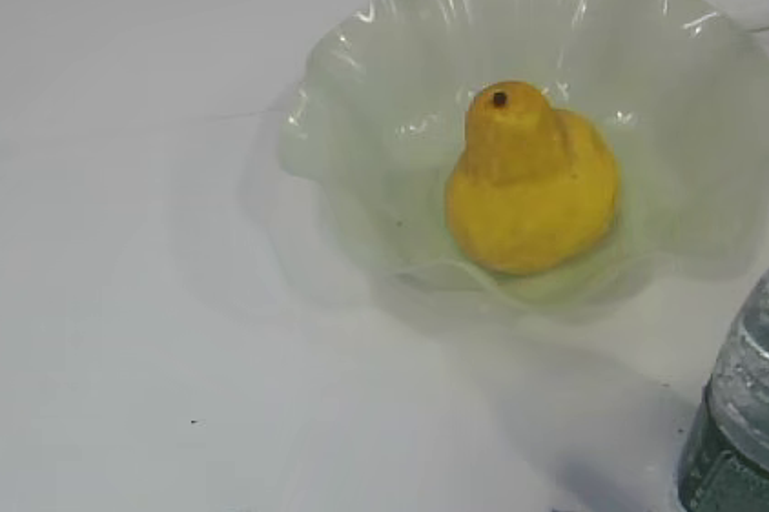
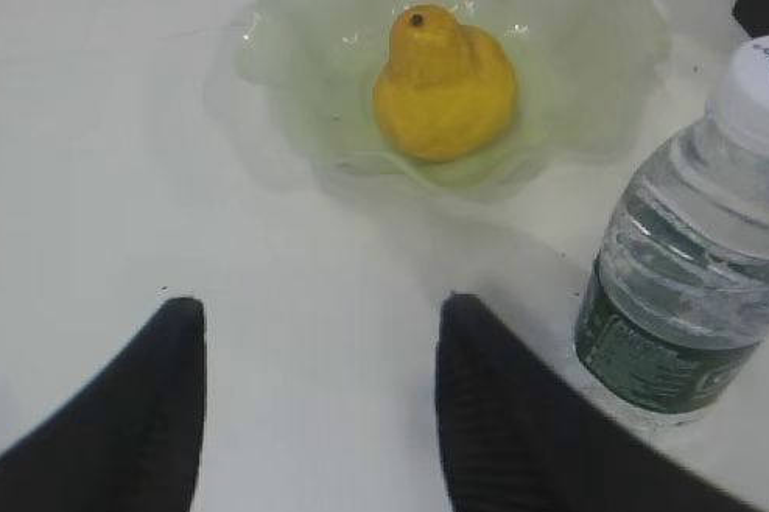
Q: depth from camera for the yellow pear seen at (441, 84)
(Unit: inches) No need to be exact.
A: 15in
